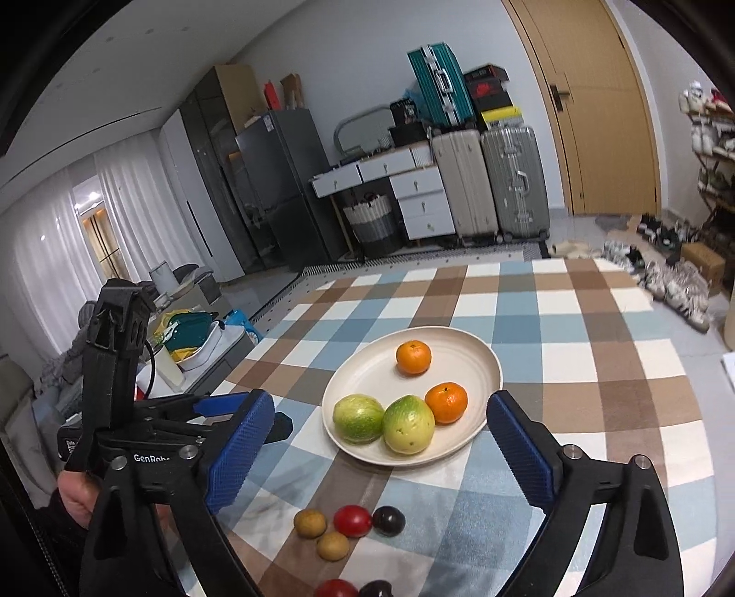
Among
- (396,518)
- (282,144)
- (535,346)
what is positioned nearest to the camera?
(396,518)

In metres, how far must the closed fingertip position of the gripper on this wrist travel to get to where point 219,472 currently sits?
0.082

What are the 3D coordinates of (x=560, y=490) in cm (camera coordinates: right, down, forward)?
(4.9, 4.7, 5.5)

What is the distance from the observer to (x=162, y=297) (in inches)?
48.00

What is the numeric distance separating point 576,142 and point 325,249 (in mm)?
2189

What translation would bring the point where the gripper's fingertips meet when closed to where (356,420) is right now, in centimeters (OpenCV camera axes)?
(-2.4, 6.0, 12.4)

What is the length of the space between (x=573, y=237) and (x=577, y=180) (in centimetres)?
58.4

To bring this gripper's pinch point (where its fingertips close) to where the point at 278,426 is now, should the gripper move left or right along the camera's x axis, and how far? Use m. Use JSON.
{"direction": "left", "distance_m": 0.068}

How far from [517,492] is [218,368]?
0.852 metres

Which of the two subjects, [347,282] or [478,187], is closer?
[347,282]

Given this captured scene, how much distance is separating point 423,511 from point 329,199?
7.663 ft

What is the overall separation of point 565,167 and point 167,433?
239.0 centimetres

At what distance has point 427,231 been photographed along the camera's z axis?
1.871m

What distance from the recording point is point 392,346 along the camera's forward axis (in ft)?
1.226

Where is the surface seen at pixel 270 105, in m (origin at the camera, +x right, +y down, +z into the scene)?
(-0.984, -1.882, 1.826)

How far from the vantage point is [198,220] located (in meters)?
2.715

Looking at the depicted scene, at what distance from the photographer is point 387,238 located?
202.8 cm

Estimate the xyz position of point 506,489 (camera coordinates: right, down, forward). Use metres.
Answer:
(0.102, 0.140, 0.184)

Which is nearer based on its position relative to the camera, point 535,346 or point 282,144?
point 535,346

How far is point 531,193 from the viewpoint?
4.573 ft

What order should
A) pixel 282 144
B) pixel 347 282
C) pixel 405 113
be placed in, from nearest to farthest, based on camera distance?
pixel 347 282 → pixel 405 113 → pixel 282 144

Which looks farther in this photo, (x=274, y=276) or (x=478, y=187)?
(x=274, y=276)

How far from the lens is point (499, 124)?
4.351ft

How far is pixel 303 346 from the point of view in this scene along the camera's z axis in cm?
47.6

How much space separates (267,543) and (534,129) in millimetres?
2386

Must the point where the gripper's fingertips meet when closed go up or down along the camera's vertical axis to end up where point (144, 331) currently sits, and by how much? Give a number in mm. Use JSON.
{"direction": "up", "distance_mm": 25}

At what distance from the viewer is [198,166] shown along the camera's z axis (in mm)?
2251
